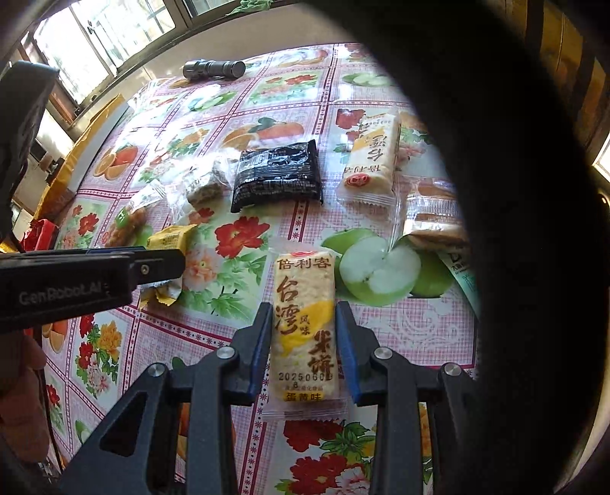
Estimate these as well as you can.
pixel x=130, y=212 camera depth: 181 mm
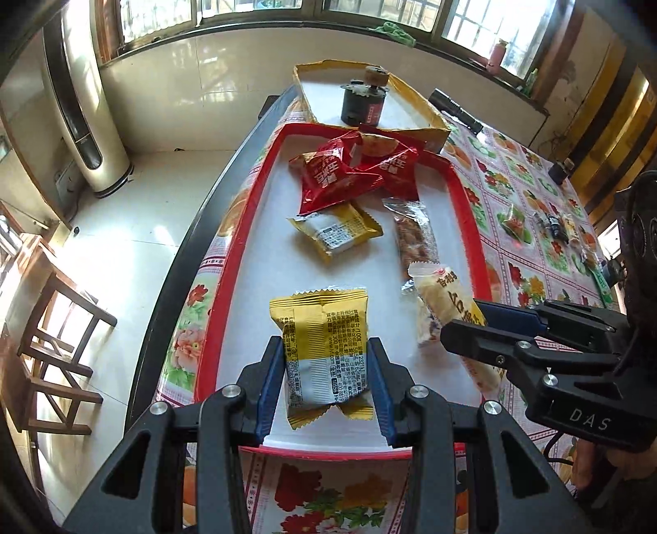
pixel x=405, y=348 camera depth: 177 mm
